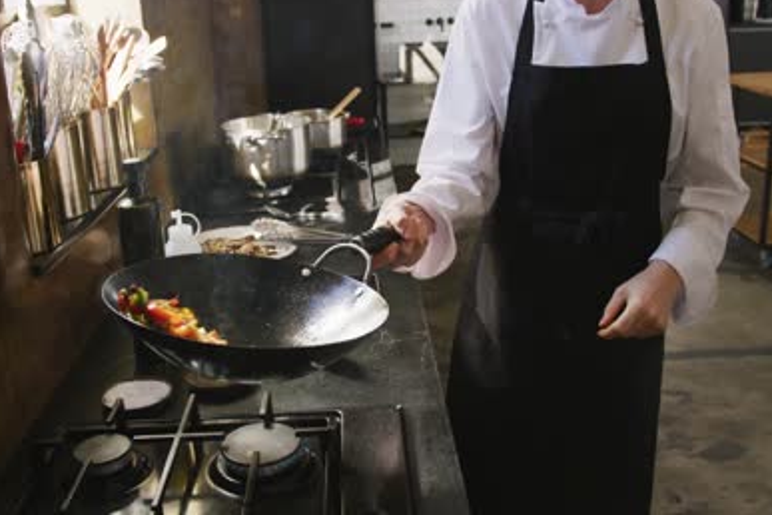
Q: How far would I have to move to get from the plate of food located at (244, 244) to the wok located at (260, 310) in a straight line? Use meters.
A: Around 0.593 meters, point to point.
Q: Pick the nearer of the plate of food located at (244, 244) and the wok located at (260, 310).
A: The wok sits closer.
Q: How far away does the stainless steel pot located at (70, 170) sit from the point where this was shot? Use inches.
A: Somewhere near 80.9 inches.
